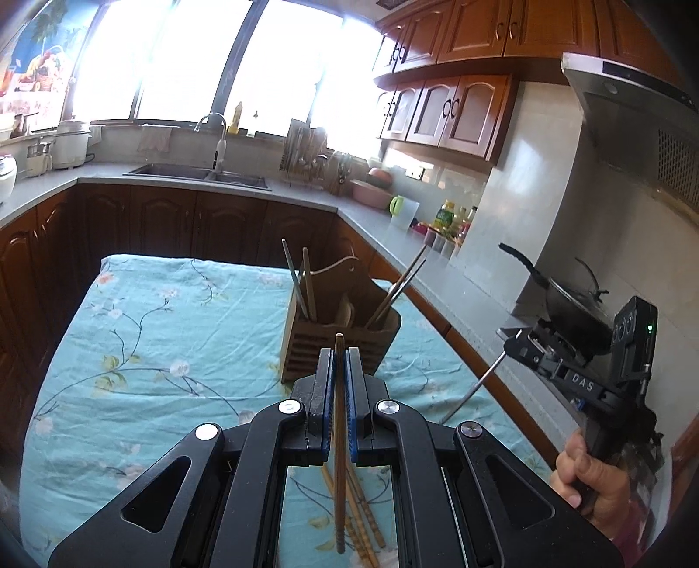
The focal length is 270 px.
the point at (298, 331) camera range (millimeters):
335
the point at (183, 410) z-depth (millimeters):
274
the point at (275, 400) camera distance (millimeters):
344
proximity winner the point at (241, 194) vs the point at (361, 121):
point at (241, 194)
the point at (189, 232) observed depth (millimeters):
1174
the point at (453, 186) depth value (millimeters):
1340
